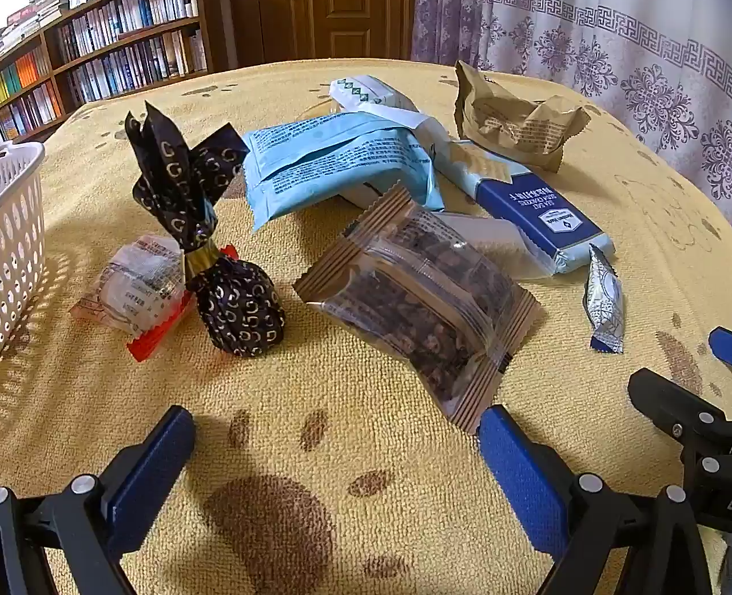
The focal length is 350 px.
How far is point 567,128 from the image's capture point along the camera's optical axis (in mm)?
175

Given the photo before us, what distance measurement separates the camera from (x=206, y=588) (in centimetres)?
7.0

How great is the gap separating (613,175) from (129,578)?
41.6 centimetres

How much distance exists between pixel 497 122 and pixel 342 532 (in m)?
0.225

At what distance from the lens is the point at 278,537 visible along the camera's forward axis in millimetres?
85

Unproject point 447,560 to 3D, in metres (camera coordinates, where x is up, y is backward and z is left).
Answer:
(-0.079, -0.083, -0.027)

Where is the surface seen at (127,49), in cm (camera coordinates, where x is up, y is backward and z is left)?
(111.4, -97.8, 100.1)

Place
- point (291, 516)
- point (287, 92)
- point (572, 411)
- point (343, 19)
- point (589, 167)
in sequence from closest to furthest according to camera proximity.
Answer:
point (291, 516) < point (572, 411) < point (589, 167) < point (287, 92) < point (343, 19)

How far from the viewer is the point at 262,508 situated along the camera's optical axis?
0.090m

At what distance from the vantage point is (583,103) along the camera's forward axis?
413 millimetres

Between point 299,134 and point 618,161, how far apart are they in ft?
1.090

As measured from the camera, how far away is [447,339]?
0.379ft

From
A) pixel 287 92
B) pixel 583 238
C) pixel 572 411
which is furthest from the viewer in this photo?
pixel 287 92

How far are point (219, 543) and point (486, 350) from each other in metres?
0.111

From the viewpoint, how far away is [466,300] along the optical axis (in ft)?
0.396

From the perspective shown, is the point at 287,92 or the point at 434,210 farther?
the point at 287,92

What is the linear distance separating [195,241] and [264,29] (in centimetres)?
166.3

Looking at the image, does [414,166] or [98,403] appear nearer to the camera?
[98,403]

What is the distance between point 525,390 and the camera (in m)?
0.121

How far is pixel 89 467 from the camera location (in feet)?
0.284

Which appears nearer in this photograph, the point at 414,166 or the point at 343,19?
the point at 414,166

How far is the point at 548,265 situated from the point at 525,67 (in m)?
0.974

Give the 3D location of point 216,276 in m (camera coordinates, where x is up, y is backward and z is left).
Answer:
(0.007, -0.108, 0.049)
